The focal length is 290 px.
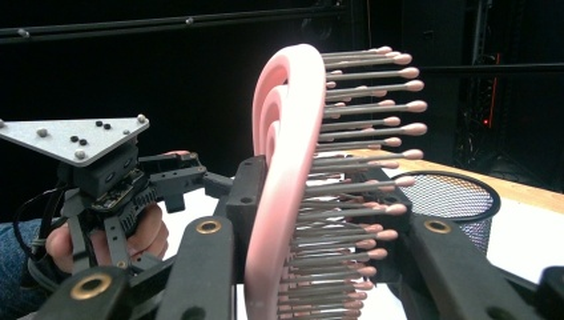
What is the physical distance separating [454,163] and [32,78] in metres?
1.86

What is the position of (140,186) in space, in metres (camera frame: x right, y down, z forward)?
(-0.120, 0.022, 0.245)

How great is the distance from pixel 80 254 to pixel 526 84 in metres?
1.97

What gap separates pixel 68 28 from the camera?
33.95 inches

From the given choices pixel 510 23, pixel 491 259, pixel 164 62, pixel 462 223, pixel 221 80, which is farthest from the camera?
pixel 510 23

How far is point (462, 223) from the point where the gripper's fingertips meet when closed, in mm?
158

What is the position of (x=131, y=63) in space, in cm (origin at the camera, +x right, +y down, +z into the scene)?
(-51.8, -33.3, 99.1)

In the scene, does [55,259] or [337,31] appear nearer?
[55,259]

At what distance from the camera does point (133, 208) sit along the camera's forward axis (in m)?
0.23

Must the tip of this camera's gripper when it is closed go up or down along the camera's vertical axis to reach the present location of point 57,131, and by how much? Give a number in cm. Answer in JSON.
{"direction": "up", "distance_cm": 2.7}

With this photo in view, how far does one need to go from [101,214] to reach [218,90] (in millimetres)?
1023

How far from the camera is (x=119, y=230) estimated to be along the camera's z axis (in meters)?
0.21

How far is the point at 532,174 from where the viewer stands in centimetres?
146.9

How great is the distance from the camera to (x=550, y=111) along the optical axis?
1.33 m

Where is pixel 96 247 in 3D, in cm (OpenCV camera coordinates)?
(-13.4, 6.3, 20.9)

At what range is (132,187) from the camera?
235mm

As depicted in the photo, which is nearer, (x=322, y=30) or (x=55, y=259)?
(x=55, y=259)

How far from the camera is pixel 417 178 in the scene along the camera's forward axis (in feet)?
0.92

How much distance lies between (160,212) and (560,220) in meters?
0.44

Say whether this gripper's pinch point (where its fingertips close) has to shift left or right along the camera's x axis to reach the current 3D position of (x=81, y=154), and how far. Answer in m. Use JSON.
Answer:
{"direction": "left", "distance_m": 0.142}

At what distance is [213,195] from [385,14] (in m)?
1.44

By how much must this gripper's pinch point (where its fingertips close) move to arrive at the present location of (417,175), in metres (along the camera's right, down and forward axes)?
(0.123, 0.008, 0.169)

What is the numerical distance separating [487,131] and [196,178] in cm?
195.3

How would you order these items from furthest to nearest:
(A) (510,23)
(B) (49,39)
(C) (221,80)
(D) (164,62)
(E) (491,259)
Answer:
(A) (510,23) > (C) (221,80) > (D) (164,62) > (B) (49,39) > (E) (491,259)

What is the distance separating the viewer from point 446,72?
44.97 inches

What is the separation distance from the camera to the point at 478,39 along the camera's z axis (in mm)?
1516

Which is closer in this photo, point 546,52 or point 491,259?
point 491,259
